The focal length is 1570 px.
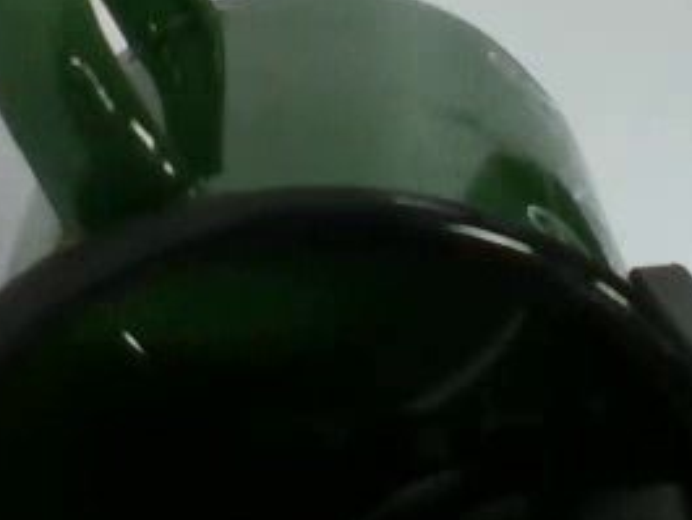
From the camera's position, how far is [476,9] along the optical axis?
0.360 m

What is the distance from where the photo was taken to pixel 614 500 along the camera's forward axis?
0.418 feet

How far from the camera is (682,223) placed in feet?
1.181

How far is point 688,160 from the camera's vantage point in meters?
0.361

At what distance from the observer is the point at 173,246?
0.142m

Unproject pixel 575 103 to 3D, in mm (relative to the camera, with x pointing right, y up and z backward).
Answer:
(53, 36, -360)

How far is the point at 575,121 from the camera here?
14.18 inches

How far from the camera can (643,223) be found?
36.0 cm

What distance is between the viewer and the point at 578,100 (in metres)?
0.360

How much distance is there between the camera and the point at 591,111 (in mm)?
361
